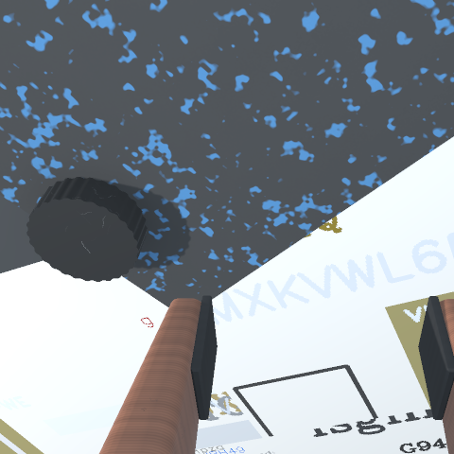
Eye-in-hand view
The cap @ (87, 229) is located 12.0 cm from the end effector's fingertips.
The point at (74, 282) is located 15.9 cm from the end effector's fingertips.
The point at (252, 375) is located 16.9 cm from the end effector's fingertips.
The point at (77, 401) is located 23.2 cm from the end effector's fingertips.
